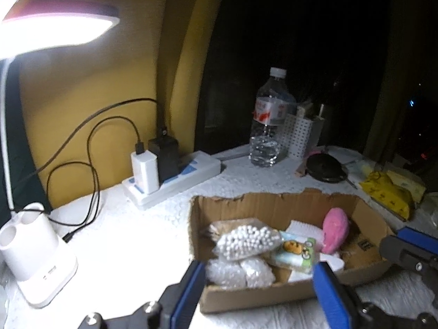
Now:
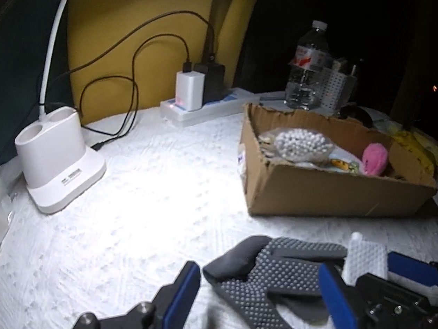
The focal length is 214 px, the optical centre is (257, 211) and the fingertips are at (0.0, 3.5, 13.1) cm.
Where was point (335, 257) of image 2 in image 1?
out of view
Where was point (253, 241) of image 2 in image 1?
out of view
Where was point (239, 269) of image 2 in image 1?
out of view
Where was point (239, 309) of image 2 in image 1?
out of view
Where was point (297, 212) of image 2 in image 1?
[247, 306]
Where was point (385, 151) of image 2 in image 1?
[345, 221]
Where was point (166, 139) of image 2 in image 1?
[129, 226]
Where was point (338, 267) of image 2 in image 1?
out of view
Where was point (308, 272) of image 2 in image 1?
out of view
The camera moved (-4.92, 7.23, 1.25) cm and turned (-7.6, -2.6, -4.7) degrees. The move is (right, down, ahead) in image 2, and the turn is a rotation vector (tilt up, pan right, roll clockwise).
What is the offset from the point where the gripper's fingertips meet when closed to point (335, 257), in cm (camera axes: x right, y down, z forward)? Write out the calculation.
Match in image 1: out of view, so can't triangulate
Depth by eye ~ 15.5 cm
Right of the camera ~ 6.0 cm
Down from the camera ~ 3.6 cm
From the fingertips = (right, down, depth) - fingertips = (6.0, 3.6, 15.5) - (0.0, 3.5, 13.1) = (6.0, 0.1, 2.4) cm
Between the fingers? no
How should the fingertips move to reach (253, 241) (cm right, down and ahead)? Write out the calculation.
Match in image 1: out of view, so can't triangulate
Depth by eye ~ 15.4 cm
Right of the camera = (x - centre x) * depth / focal length = (253 - 257) * 15.4 / 214 = -0.3 cm
Down from the camera = (y - centre y) * depth / focal length = (241 - 211) * 15.4 / 214 = 2.2 cm
From the fingertips = (right, down, depth) - fingertips = (-0.3, 2.2, 15.4) - (0.0, 3.5, 13.1) = (-0.3, -1.3, 2.3) cm
Between the fingers? no
